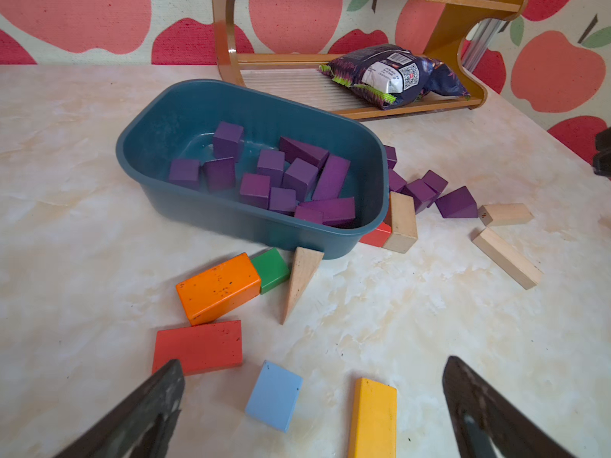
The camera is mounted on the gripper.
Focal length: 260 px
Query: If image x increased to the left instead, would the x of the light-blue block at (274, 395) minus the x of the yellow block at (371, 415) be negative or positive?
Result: positive
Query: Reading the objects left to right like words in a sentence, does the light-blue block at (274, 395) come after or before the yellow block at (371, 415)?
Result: before
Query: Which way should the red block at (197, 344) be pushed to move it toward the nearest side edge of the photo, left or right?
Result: left
